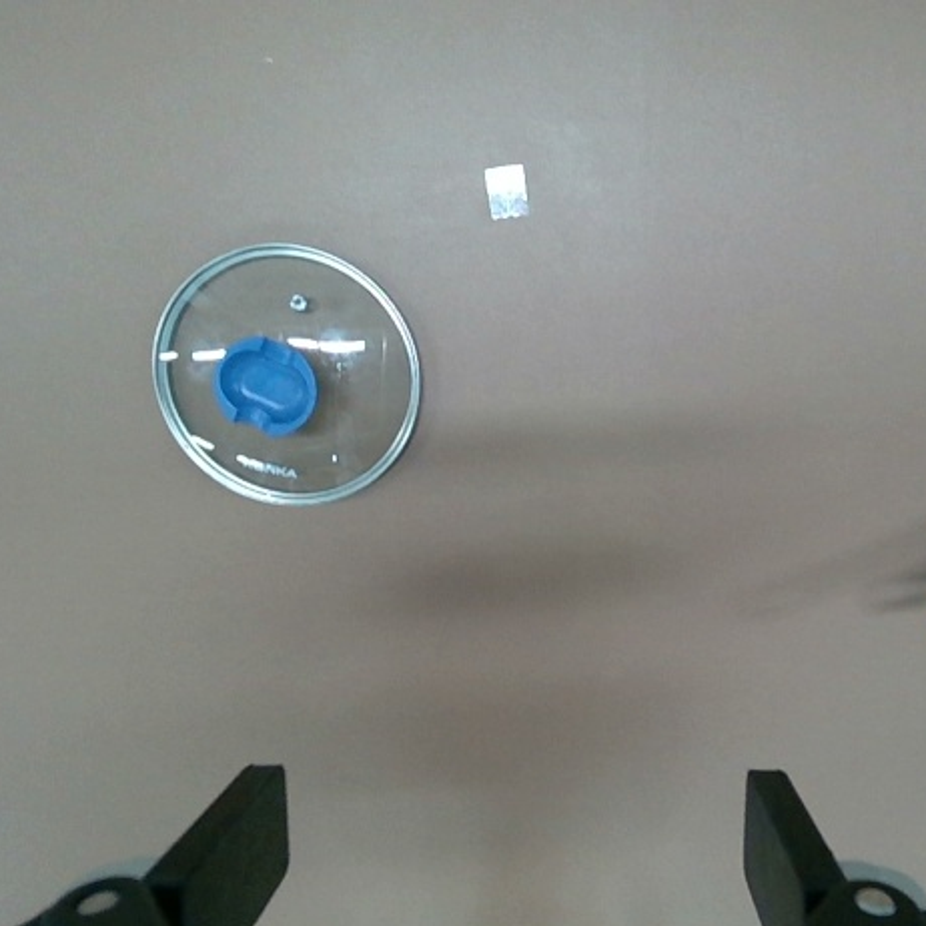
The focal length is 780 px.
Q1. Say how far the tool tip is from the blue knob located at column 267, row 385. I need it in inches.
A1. Around 14.4 inches

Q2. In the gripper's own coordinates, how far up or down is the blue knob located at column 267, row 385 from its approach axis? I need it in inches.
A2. Up: 3.8 inches

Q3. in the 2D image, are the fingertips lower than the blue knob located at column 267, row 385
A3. Yes

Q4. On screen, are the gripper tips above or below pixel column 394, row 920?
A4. Above

